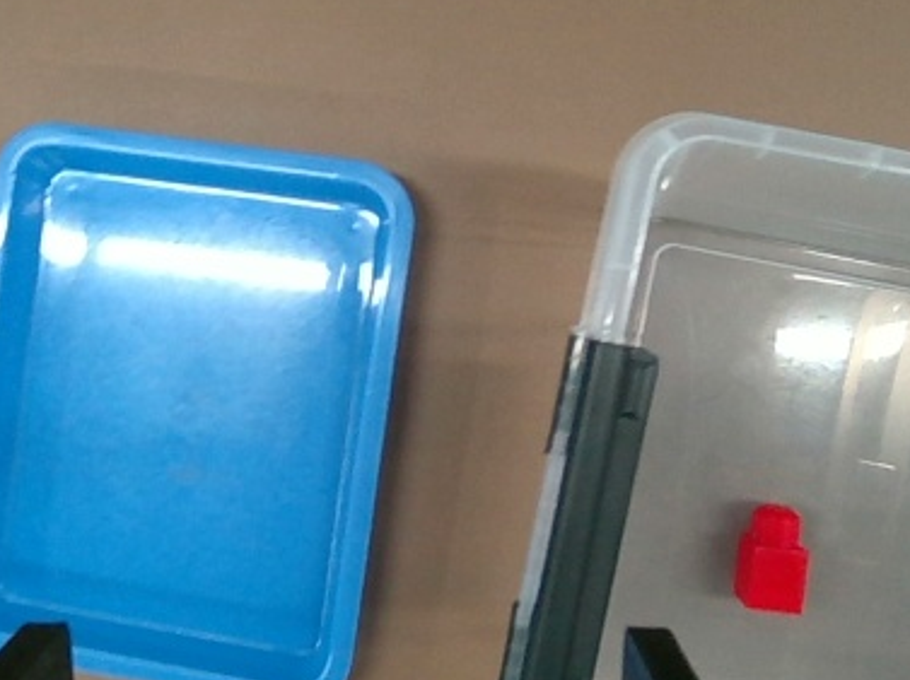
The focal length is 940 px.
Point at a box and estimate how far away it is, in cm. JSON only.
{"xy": [850, 312], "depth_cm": 55.1}
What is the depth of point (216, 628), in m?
0.593
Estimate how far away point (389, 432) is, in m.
0.581
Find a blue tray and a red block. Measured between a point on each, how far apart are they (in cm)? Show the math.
Blue tray: at (191, 300), depth ≈ 59.2 cm
Red block: at (771, 558), depth ≈ 52.2 cm
Gap across the image ≈ 37.0 cm
Depth gap = 59.2 - 52.2 = 7.0 cm
Distance = √(gap across the image² + depth gap²) = √(37.0² + 7.0²) = 37.7 cm
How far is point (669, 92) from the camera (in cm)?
56.4
